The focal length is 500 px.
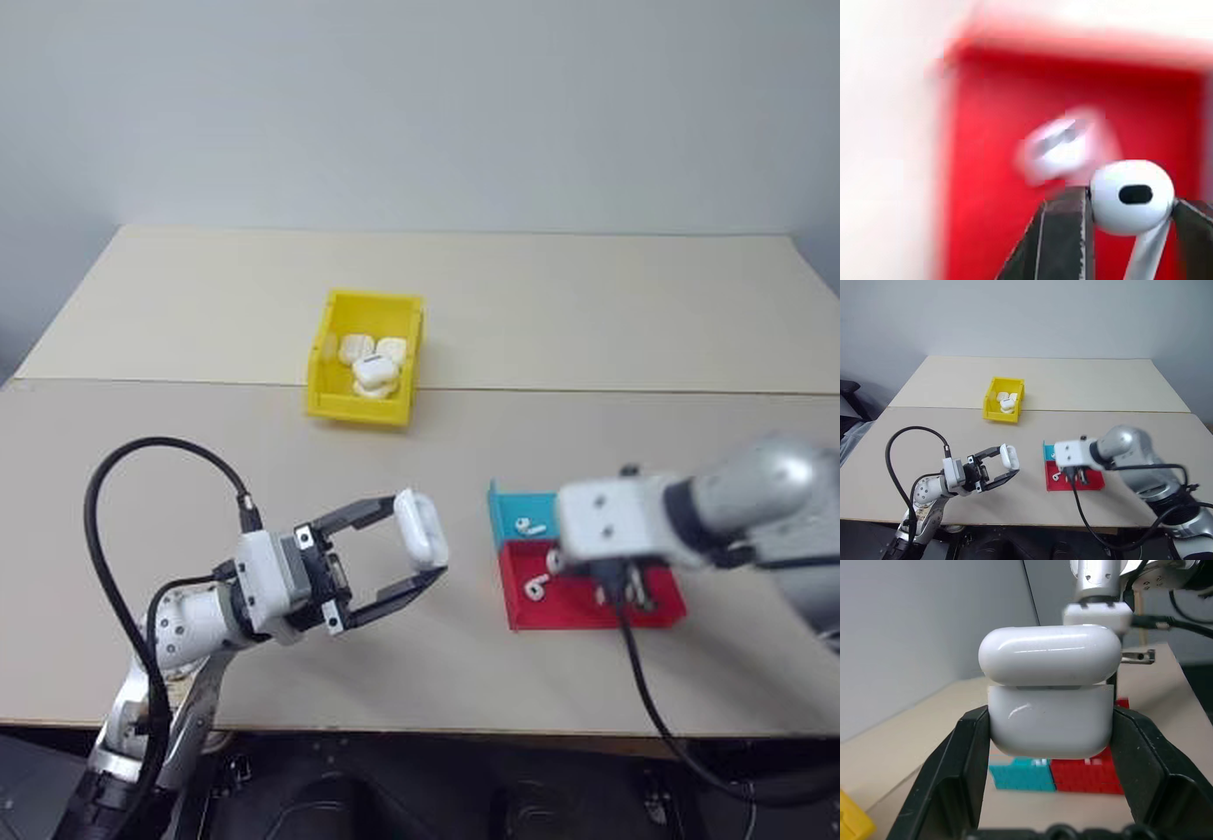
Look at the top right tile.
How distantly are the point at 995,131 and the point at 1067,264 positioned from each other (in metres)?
0.088

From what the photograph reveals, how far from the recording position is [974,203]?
15.2 centimetres

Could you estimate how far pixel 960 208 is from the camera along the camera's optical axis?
15.2 centimetres

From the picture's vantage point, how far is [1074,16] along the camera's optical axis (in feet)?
0.522

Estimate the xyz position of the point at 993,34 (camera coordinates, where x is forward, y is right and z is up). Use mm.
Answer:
(155, -9, 31)

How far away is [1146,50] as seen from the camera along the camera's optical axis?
0.159m

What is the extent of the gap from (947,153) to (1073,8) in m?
0.059

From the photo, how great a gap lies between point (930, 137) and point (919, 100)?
11 millimetres

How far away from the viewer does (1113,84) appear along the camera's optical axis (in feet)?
0.513

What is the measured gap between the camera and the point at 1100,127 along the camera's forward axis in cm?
15.5

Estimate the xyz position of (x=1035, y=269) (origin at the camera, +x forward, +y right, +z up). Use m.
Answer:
(0.069, 0.001, -0.018)

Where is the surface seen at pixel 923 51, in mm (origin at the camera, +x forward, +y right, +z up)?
(154, -29, 26)

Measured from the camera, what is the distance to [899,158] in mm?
152

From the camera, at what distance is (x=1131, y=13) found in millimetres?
161

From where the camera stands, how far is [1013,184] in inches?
6.02

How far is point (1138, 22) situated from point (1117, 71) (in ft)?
0.061

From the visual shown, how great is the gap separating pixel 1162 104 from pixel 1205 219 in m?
0.082
